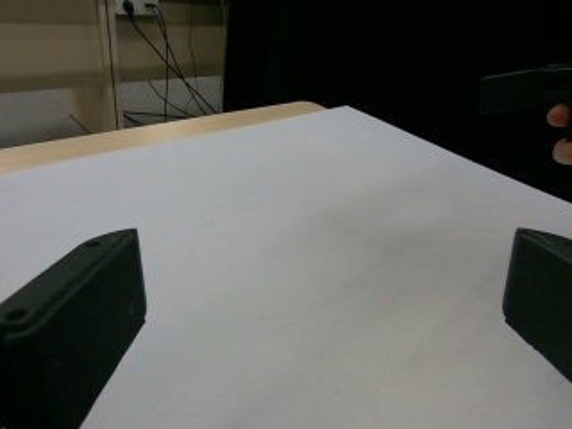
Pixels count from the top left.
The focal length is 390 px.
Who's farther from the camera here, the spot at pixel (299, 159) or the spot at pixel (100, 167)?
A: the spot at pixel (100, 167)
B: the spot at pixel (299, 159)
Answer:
B
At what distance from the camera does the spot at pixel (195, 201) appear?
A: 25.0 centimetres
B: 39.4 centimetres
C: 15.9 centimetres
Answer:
B
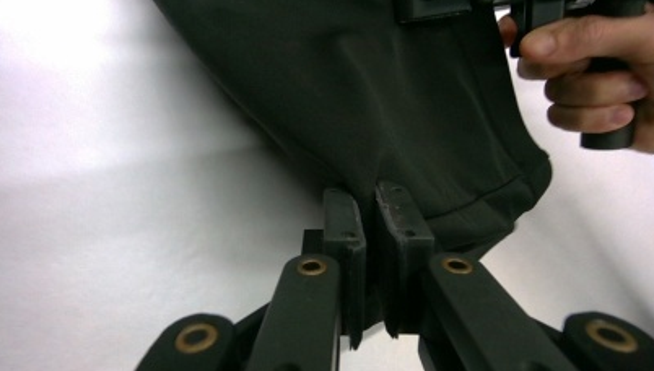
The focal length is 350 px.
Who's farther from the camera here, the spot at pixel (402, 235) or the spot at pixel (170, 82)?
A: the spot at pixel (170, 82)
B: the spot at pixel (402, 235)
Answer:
A
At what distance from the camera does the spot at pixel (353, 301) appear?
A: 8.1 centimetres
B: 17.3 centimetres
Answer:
A
